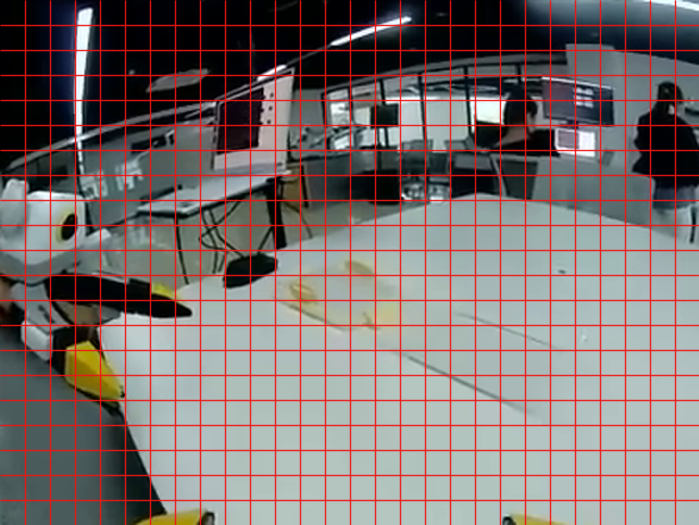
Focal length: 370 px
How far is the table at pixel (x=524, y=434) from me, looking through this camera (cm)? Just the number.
23.5

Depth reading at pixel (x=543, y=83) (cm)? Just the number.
235.5

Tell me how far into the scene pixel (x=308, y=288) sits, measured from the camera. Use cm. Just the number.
46.0

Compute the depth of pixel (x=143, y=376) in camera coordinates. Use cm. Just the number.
36.2

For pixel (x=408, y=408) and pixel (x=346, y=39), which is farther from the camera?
pixel (x=346, y=39)

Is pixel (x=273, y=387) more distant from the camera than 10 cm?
yep

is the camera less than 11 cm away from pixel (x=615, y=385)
nope

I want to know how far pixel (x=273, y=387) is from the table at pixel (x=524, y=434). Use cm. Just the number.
22.5

